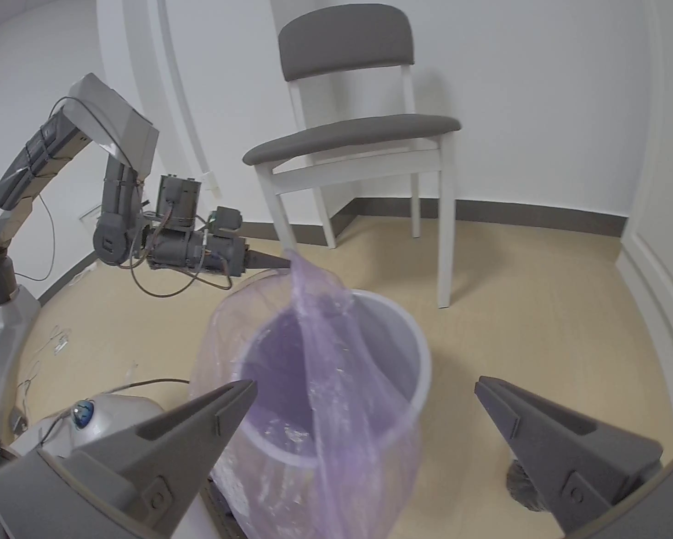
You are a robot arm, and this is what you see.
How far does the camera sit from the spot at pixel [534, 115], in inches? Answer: ~21.0 in
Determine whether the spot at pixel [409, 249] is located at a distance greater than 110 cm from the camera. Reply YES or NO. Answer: NO
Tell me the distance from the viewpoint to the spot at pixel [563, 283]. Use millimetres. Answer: ~499 mm
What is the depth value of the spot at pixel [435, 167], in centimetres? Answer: ~37.7 cm
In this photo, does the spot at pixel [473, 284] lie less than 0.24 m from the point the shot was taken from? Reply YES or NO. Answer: NO
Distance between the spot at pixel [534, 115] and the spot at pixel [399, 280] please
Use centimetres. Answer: ~73.0 cm
